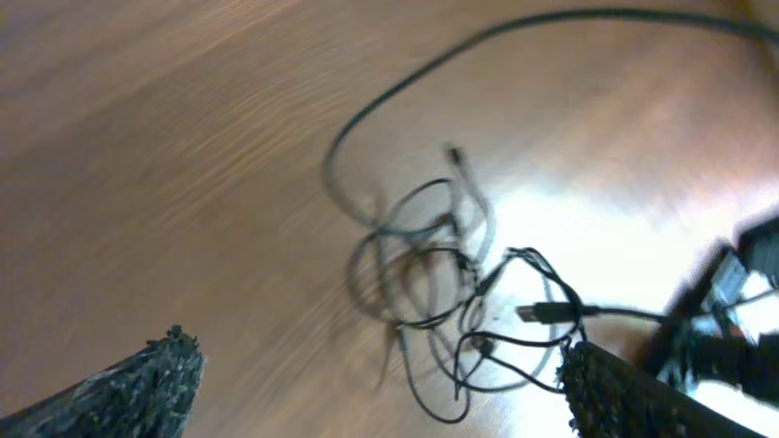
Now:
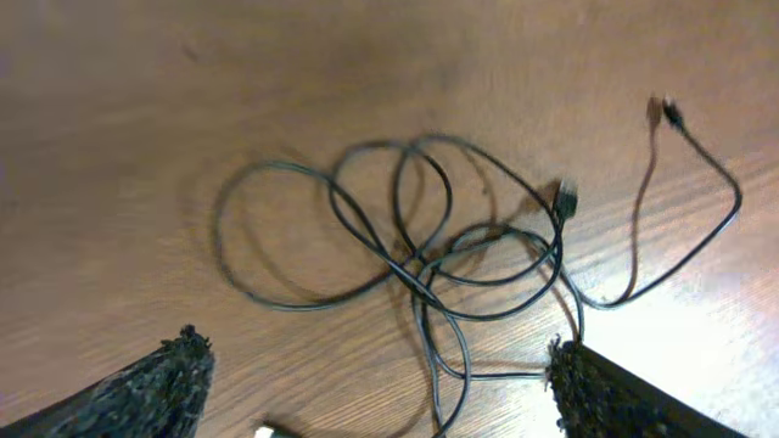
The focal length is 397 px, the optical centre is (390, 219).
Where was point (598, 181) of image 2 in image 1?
[447, 174]
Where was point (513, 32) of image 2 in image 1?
[366, 84]
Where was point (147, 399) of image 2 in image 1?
on the gripper
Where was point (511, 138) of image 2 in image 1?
[383, 162]
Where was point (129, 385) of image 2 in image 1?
on the gripper
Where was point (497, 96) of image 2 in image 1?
[367, 135]
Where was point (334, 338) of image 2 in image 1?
[304, 330]
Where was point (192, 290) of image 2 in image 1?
[202, 331]
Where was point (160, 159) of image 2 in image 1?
[147, 253]
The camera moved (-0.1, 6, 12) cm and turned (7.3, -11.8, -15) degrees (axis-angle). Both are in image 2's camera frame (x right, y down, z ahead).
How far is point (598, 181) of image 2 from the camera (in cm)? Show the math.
Same point in image 1: (447, 174)
Lens distortion: small
Without the rotation = (447, 174) rotated by (-7.3, 11.8, 15) degrees = (537, 251)
Parallax in y = 251 − 181 = 70 px
Pixels from centre = 251 − 219 = 32 px
Depth = (focal length × move down − pixels from centre × move ahead) / parallax = (397 × 6 − 32 × 12) / 70 = (2382 − 384) / 70 = 1998 / 70 = 28.5 cm
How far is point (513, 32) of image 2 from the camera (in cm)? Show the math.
Same point in image 1: (366, 84)
Lens distortion: small
Without the rotation = (366, 84) rotated by (-7.3, 11.8, 15) degrees = (476, 145)
Parallax in y = 145 − 32 = 113 px
Pixels from centre = 145 − 219 = -74 px
Depth = (focal length × move down − pixels from centre × move ahead) / parallax = (397 × 6 − (-74) × 12) / 113 = (2382 − (-888)) / 113 = 3270 / 113 = 28.9 cm
